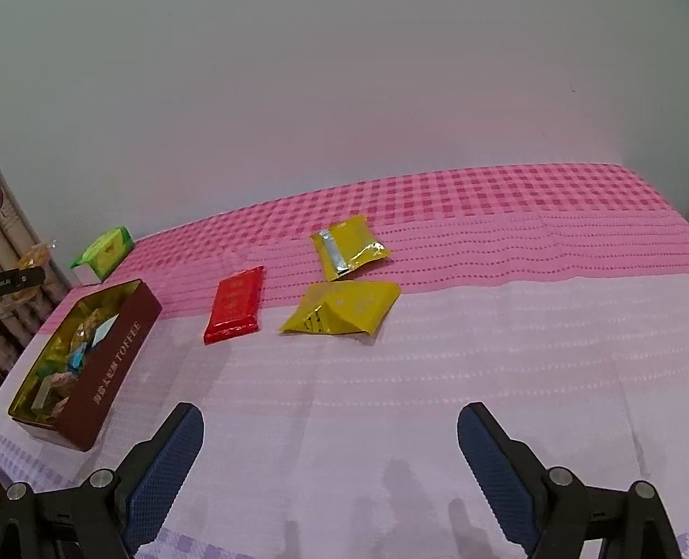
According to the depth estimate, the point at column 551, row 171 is 44.9 centimetres from the camera.
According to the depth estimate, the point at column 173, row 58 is 45.1 centimetres from the camera.
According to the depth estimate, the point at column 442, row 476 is 17.7 centimetres from the camera.
